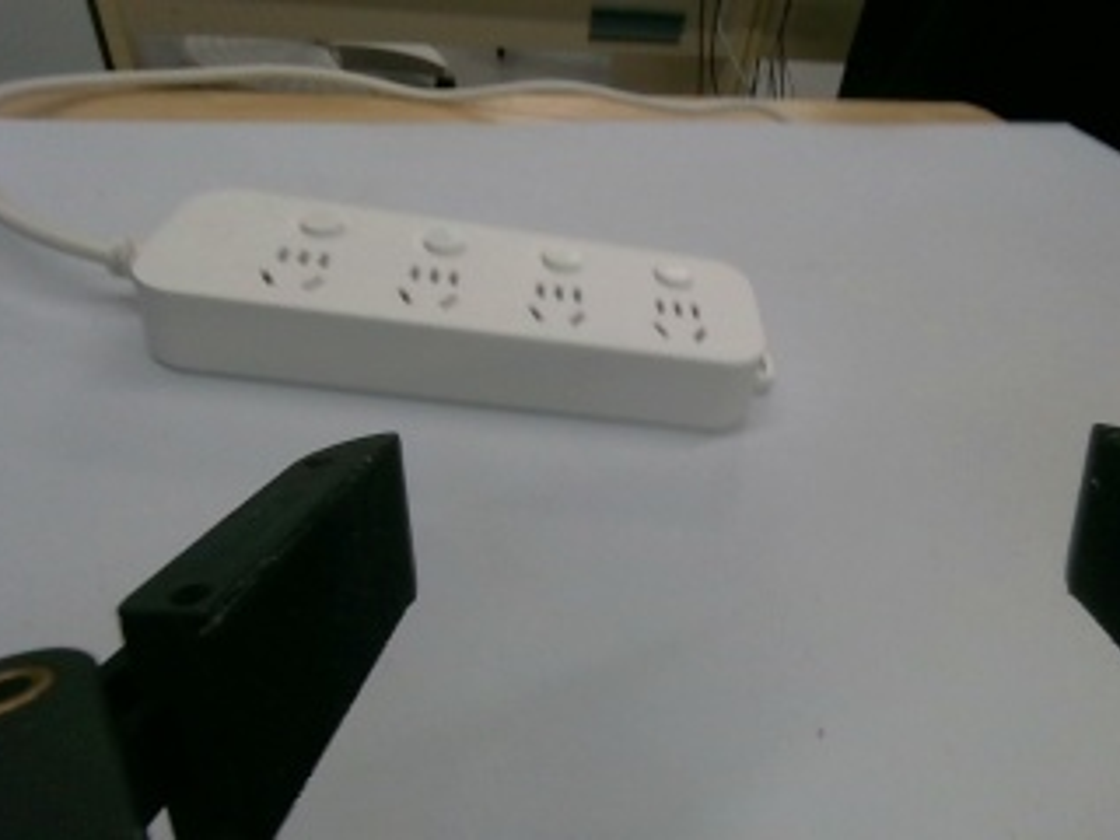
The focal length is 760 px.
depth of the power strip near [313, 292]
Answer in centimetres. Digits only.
23.6
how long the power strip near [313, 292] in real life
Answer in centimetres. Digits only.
19.9
